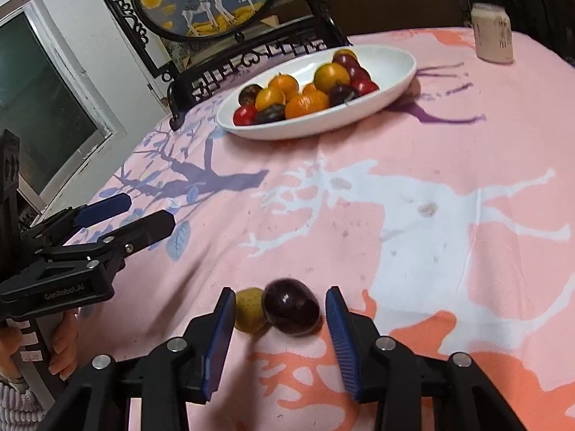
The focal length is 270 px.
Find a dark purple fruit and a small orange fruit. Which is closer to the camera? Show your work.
Dark purple fruit: at (289, 304), depth ≈ 11.8 cm
Small orange fruit: at (272, 95), depth ≈ 27.9 cm
Comparison: 11.8 < 27.9
Answer: dark purple fruit
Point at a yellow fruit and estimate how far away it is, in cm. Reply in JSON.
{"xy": [251, 319], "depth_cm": 13.5}
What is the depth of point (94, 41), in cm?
84.2
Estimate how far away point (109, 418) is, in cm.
4.5
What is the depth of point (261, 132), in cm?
23.2
